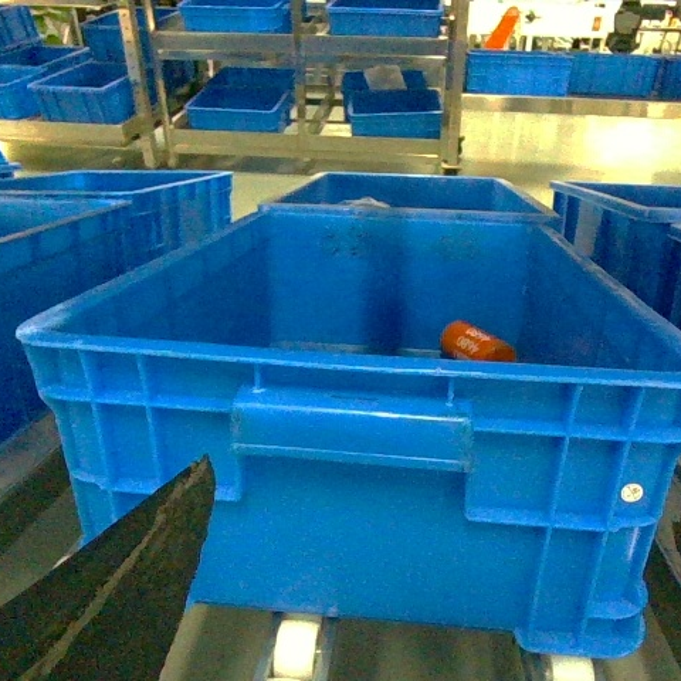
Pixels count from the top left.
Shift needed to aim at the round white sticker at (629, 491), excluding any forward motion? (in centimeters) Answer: 10.6cm right, 11.8cm down
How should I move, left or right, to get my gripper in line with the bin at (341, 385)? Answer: Left
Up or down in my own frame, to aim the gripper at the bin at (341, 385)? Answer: Down
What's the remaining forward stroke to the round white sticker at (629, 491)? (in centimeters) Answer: ~12.1cm
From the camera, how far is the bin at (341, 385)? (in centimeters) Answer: ~24.6cm
